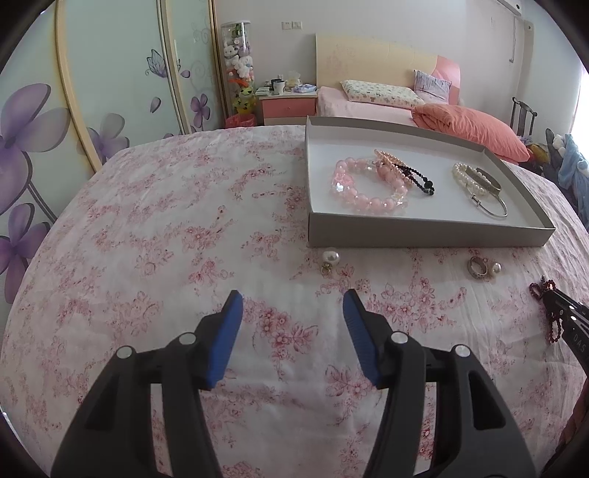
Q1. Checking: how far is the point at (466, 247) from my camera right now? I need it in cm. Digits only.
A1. 16.4

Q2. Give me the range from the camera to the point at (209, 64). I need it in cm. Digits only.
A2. 136.5

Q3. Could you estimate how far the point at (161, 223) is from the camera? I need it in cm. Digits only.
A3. 19.6

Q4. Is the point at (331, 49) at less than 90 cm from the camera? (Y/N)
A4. N

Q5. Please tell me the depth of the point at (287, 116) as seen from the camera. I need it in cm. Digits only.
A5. 166.0

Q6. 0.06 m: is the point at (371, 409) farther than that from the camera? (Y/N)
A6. Y

